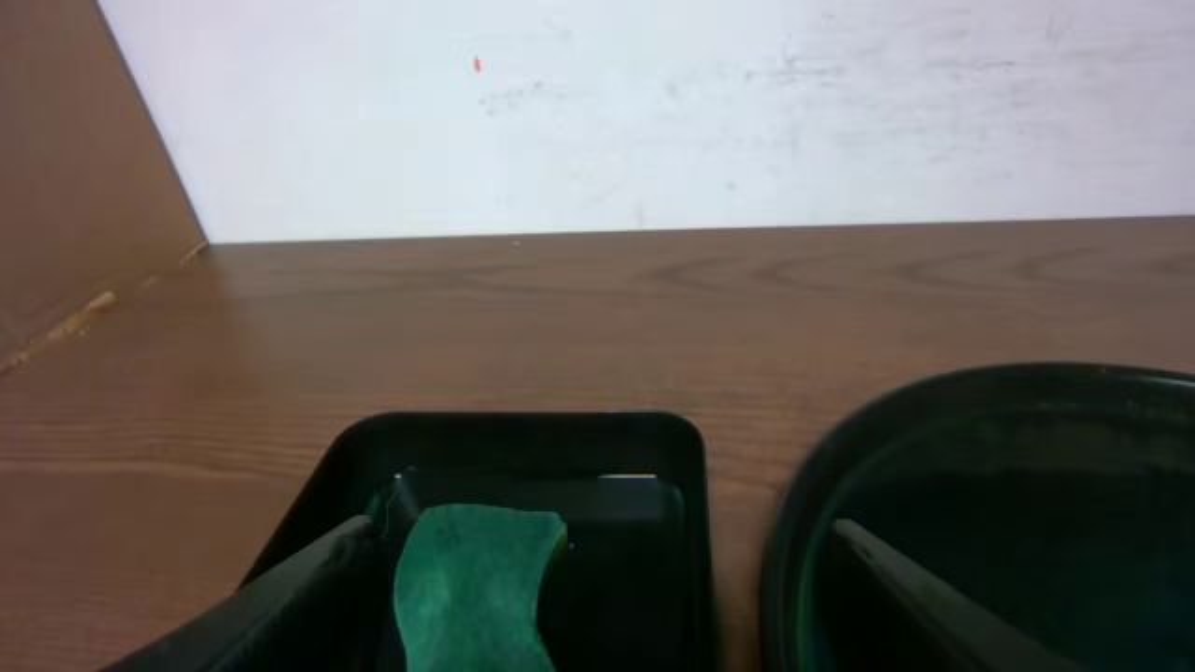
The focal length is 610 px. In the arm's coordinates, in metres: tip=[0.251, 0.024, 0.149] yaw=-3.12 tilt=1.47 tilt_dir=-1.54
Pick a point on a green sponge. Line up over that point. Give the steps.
Green sponge: at (478, 549)
Where the gripper would land: below the picture
Gap right in the picture ≈ -0.062 m
Gap up in the picture ≈ 0.106 m
Picture right, in the arm's axes = (cos(yaw), sin(yaw)) = (cos(-3.12), sin(-3.12)) = (-1.000, -0.022)
Picture up, in the arm's axes = (-sin(yaw), cos(yaw)) = (0.022, -1.000)
Move = gap right × picture right + gap up × picture up = -0.062 × (-1.000, -0.022) + 0.106 × (0.022, -1.000) = (0.064, -0.105) m
Goal = tip + move = (0.251, 0.024) + (0.064, -0.105) = (0.315, -0.081) m
Distance to move = √(0.064² + (-0.105)²) = 0.123 m
Lined up to begin with (within 0.02 m)? 0.123 ≥ 0.02, so no
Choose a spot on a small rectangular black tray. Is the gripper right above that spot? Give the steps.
Small rectangular black tray: at (604, 467)
Where the gripper would land: below the picture
Gap right in the picture ≈ -0.010 m
Gap up in the picture ≈ 0.176 m
Picture right, in the arm's axes = (cos(yaw), sin(yaw)) = (cos(-3.12), sin(-3.12)) = (-1.000, -0.022)
Picture up, in the arm's axes = (-sin(yaw), cos(yaw)) = (0.022, -1.000)
Move = gap right × picture right + gap up × picture up = -0.010 × (-1.000, -0.022) + 0.176 × (0.022, -1.000) = (0.014, -0.176) m
Goal = tip + move = (0.251, 0.024) + (0.014, -0.176) = (0.265, -0.152) m
Distance to move = √(0.014² + (-0.176)²) = 0.177 m
Lined up (within 0.02 m)? 0.177 ≥ 0.02, so no
